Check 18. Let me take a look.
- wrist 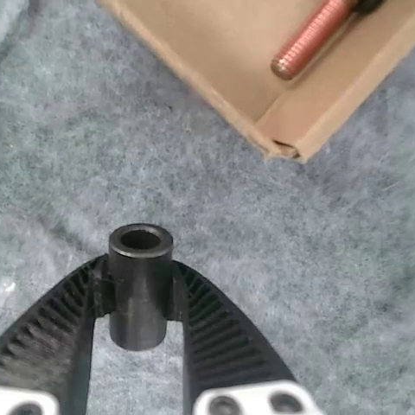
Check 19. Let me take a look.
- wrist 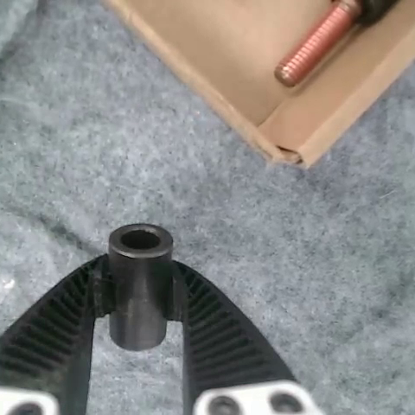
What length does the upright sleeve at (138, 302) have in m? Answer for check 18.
0.039
